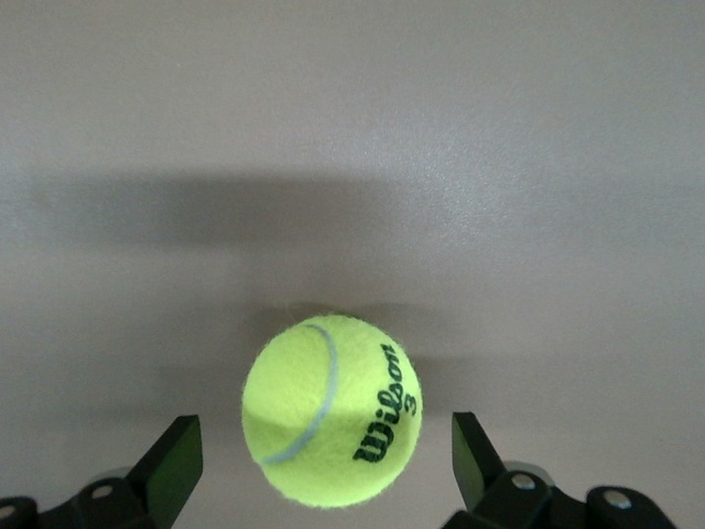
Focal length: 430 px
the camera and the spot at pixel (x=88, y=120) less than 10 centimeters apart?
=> no
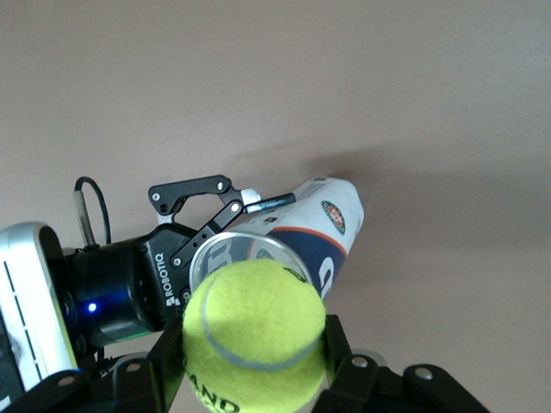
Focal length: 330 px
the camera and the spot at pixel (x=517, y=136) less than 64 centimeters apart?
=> yes
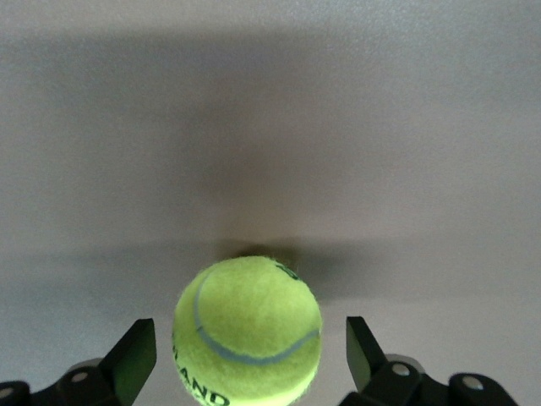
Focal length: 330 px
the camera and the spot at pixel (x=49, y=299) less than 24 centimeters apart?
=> yes
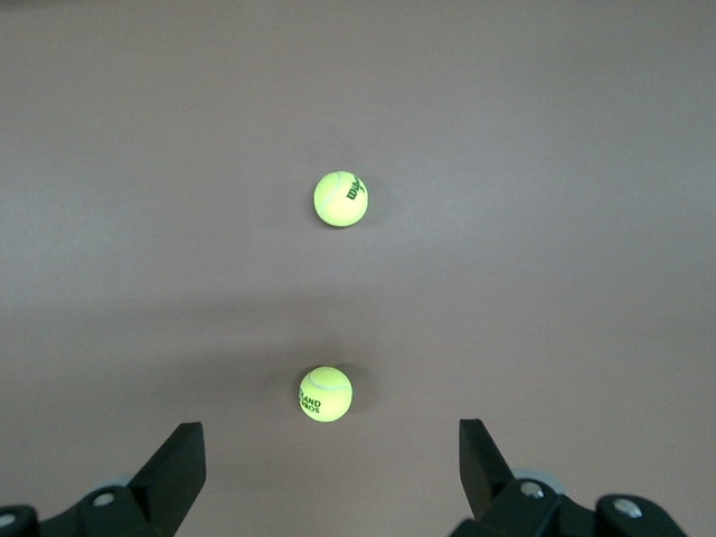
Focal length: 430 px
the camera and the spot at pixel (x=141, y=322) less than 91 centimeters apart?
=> yes
